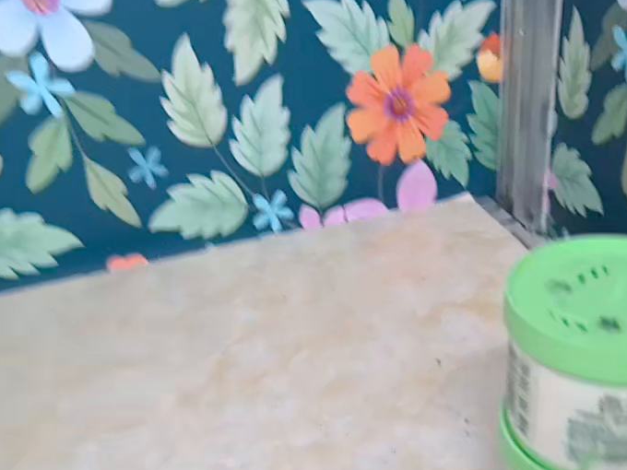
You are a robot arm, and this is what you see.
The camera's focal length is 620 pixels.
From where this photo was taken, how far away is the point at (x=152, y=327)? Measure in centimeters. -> 41.5 centimeters
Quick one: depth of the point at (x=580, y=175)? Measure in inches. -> 17.8 inches
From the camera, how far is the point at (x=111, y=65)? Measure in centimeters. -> 47.6 centimeters
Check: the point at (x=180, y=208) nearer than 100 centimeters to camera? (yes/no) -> yes
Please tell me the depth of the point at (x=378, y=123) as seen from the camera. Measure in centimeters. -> 52.1 centimeters
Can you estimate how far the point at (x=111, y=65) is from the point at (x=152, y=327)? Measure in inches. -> 7.2 inches
